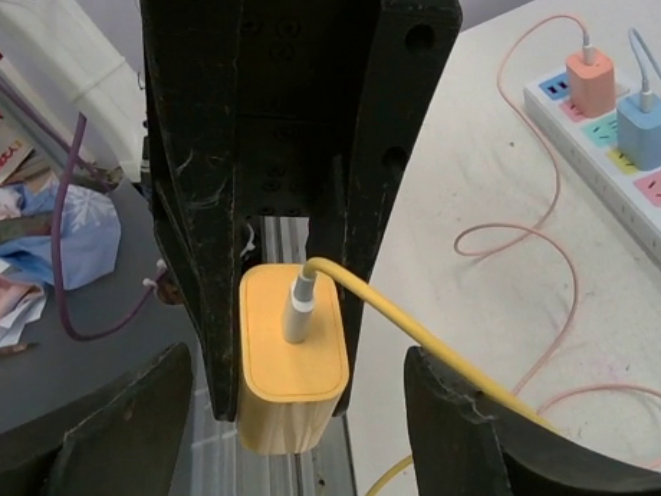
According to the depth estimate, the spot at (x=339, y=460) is forty-one centimetres from the camera.
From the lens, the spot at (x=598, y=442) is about thirty-five centimetres away.
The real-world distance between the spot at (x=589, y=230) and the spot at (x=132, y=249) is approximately fifty-three centimetres.
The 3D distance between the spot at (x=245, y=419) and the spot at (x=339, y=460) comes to twenty-eight centimetres.
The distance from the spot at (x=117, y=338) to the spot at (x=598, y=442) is forty-eight centimetres.
